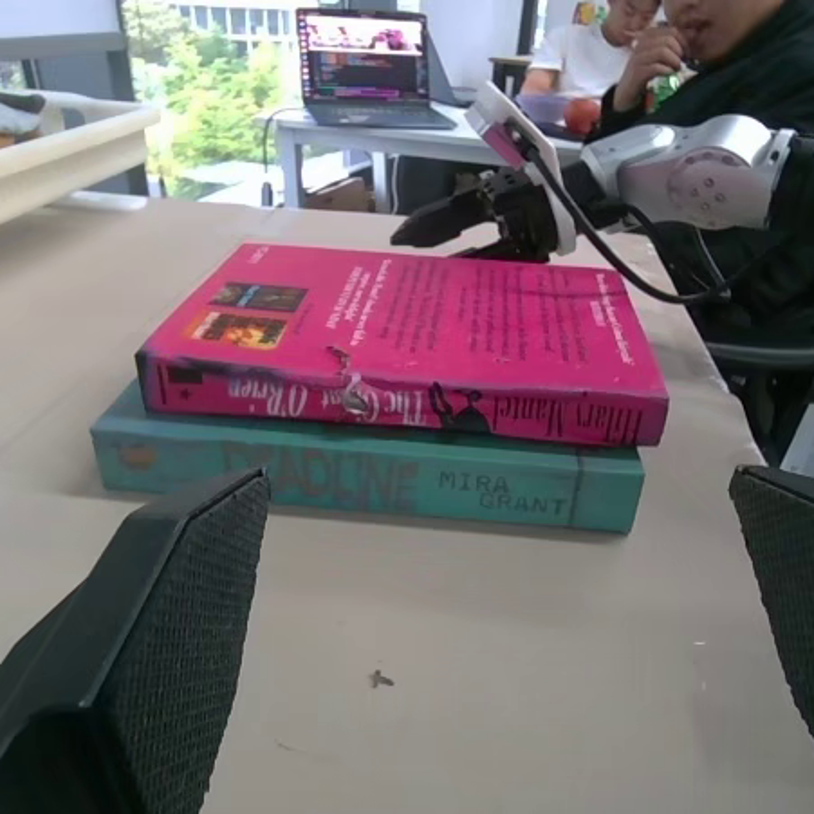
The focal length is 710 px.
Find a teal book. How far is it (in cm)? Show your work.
Position in the image: (369, 482)
Edges: (90, 432), (642, 487)
Apparent size = √((642 - 90)² + (487 - 432)²) = 555 px
Actual size ≈ 23.0 cm
Distance from the camera = focal length × actual size / apparent size = 710 × 23.0 / 555 = 29.4 cm
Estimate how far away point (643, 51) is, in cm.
98.3
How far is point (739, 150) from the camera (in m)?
0.394
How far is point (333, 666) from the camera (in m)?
0.231
